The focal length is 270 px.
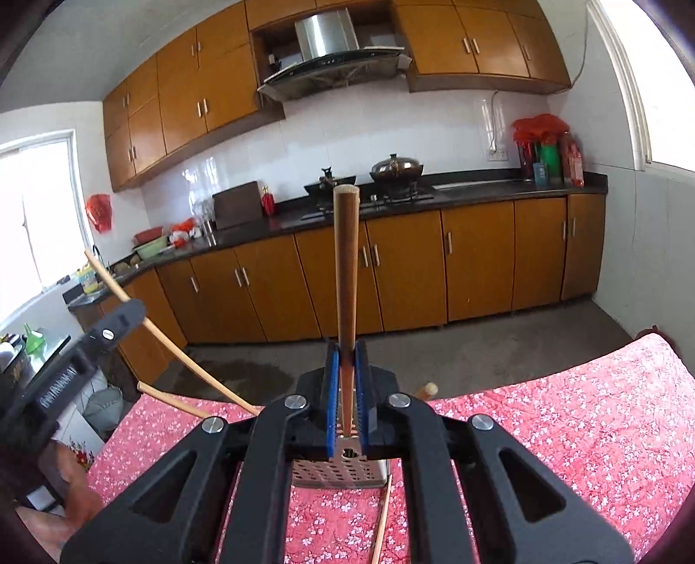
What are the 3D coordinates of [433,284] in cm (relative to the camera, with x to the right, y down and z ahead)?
(45.3, 1.2, 136.4)

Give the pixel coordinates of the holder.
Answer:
(343, 473)

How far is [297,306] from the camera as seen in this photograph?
1.515 metres

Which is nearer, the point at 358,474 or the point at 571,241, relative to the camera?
the point at 358,474

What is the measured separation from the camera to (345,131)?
1.583 metres

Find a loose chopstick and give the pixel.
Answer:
(382,520)

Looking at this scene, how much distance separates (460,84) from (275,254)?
155.2 cm

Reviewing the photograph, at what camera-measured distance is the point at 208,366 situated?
5.232 ft

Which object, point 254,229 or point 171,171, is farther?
point 171,171

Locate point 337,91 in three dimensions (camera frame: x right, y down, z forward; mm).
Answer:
(-63, -1277, 1471)

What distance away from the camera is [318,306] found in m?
1.495

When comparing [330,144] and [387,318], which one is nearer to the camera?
[387,318]

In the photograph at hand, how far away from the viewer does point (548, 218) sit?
1.110 metres

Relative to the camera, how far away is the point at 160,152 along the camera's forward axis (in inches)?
55.18

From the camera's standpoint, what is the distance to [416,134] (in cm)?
153.4

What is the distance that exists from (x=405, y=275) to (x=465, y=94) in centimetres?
133.4

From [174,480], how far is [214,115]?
1.814 meters

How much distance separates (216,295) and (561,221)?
2.101m

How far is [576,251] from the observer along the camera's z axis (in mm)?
1140
